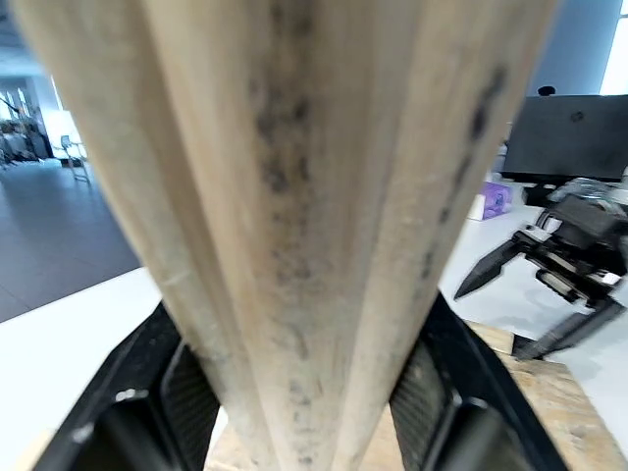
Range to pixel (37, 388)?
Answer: about 25.2 centimeters
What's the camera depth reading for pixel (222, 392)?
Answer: about 6.5 centimeters
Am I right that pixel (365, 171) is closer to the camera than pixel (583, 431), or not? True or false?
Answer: true
